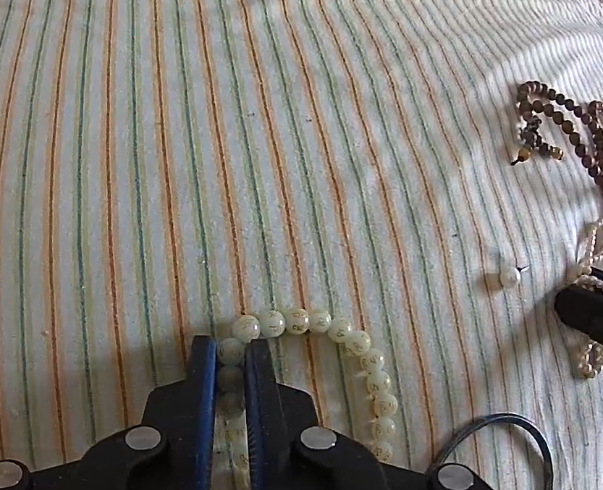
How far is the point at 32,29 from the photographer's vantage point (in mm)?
143

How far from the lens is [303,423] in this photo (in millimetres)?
86

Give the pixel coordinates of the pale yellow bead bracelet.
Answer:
[340,352]

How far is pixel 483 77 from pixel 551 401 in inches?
6.02

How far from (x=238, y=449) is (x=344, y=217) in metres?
0.082

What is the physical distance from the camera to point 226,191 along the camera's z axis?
5.60 inches

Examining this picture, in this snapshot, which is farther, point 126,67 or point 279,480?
point 126,67

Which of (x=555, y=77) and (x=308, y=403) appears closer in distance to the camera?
(x=308, y=403)

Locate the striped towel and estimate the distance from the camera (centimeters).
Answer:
[117, 142], 13.7 centimeters

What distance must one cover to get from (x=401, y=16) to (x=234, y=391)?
0.190 metres

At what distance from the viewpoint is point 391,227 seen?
156 millimetres

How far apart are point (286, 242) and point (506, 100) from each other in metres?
0.143

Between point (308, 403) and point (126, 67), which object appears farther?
point (126, 67)

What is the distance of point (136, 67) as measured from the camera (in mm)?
149

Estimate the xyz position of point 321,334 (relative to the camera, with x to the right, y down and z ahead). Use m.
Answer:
(0.006, 0.027, 0.136)

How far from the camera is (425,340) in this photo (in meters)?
0.146

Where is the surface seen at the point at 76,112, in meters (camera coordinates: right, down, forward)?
(-0.077, -0.047, 0.137)

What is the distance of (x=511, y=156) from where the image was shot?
190 mm

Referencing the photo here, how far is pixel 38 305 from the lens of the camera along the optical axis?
113mm
